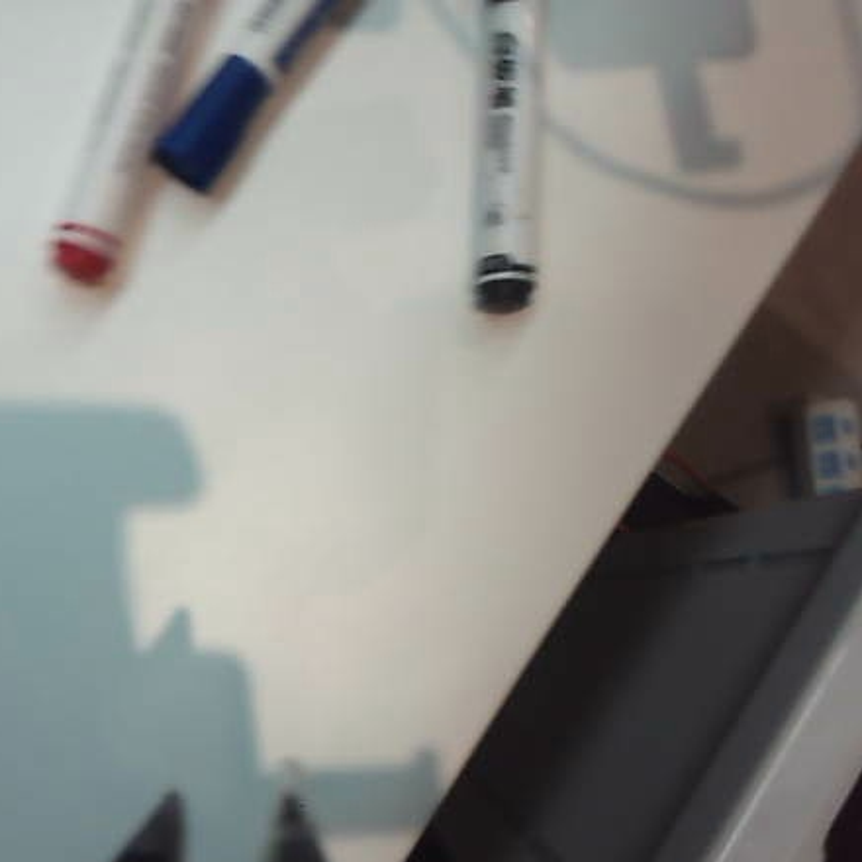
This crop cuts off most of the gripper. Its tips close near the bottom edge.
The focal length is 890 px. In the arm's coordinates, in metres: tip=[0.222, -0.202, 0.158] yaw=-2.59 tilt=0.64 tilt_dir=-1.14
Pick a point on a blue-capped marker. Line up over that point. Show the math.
Blue-capped marker: pixel (196, 147)
Spot straight below the gripper: (228, 689)
Gap right in the image ~ -0.013 m
Gap up in the image ~ 0.133 m
Image right, in the arm's axes = (cos(yaw), sin(yaw)) = (cos(-2.59), sin(-2.59)) = (-0.852, -0.524)
Image up, in the arm's axes = (-sin(yaw), cos(yaw)) = (0.524, -0.852)
Move = gap right * image right + gap up * image up = -0.013 * (-0.852, -0.524) + 0.133 * (0.524, -0.852) = (0.081, -0.107) m
Target = tip + move = (0.222, -0.202) + (0.081, -0.107) = (0.303, -0.309) m
Length of the move = sqrt(0.081**2 + (-0.107)**2) = 0.134 m
Lined up before moving (within 0.02 m)? 0.134 >= 0.02, so no
